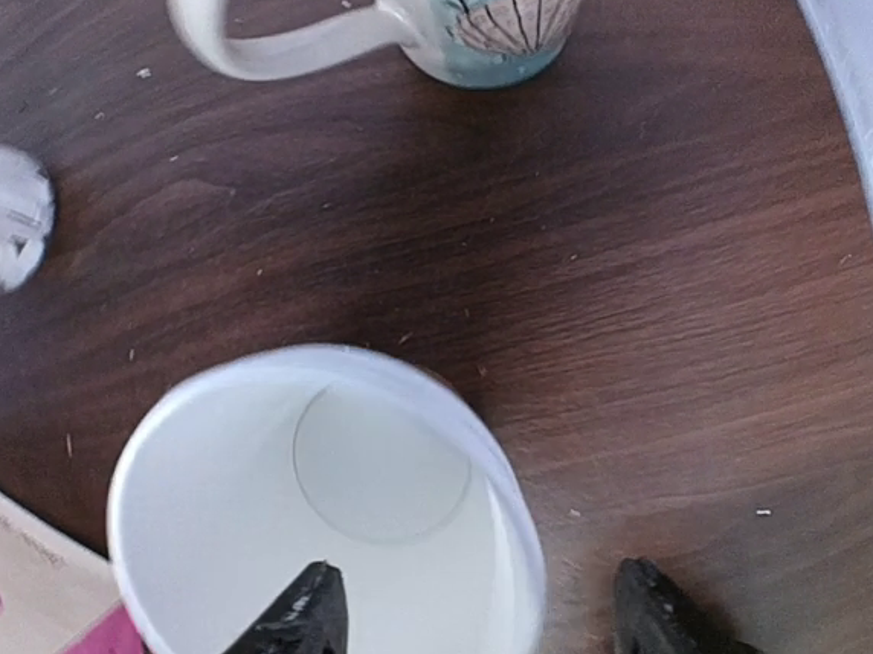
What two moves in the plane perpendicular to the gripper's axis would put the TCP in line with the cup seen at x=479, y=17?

0.1 cm right, then 11.2 cm up

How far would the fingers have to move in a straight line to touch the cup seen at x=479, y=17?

approximately 14.4 cm

